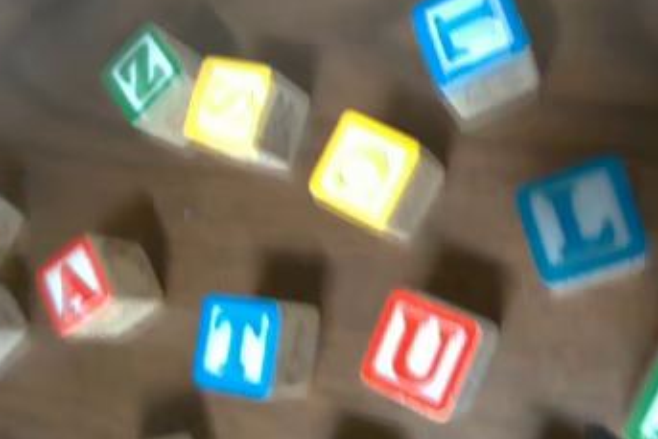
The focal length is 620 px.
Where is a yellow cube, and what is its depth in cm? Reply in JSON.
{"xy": [375, 181], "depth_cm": 19.6}
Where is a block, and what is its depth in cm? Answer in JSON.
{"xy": [430, 349], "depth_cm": 18.4}
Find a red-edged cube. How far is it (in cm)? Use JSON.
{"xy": [98, 284], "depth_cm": 23.0}
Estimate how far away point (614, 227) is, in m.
0.170
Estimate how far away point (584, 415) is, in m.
0.196
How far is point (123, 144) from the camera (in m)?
0.273
